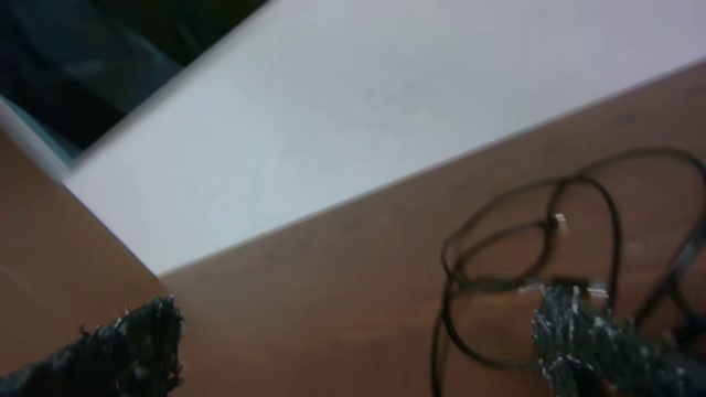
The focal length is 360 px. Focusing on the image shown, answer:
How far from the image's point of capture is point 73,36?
725 millimetres

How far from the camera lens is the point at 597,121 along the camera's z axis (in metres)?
0.478

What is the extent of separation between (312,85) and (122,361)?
57.9 cm

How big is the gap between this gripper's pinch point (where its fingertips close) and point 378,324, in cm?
31.5

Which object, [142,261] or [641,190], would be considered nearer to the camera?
[641,190]

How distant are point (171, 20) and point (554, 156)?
680mm

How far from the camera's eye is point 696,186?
314 millimetres

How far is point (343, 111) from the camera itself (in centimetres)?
61.9

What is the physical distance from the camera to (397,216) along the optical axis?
561 millimetres

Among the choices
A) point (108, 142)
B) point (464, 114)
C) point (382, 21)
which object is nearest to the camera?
point (382, 21)

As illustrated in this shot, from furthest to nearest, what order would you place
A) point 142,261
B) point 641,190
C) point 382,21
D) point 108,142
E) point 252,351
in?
point 142,261 > point 108,142 > point 382,21 > point 252,351 > point 641,190

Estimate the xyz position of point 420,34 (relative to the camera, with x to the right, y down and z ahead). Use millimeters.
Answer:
(105, -239, 526)

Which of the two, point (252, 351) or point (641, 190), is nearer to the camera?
point (641, 190)

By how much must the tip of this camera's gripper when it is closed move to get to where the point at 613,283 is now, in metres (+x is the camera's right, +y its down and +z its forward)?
(0.211, 0.035, 0.188)

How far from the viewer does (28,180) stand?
89.4 cm

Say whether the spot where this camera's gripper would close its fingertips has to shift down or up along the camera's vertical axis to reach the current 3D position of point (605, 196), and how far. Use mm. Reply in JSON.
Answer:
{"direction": "up", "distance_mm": 35}

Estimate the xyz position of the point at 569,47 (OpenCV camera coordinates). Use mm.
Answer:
(304, -206, 489)

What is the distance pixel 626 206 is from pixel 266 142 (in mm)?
566

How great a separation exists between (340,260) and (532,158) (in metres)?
0.311

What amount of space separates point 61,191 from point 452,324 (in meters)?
1.053

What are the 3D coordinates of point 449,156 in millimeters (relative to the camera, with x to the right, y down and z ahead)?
(171, -70, 613)

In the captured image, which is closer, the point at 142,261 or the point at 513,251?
the point at 513,251

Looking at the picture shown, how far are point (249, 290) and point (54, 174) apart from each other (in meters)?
0.708

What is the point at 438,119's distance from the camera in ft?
1.916

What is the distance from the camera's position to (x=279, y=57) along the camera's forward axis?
1.973 feet

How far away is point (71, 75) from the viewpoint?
776mm

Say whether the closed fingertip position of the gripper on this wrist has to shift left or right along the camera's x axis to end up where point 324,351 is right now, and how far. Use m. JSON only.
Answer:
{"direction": "left", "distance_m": 0.028}
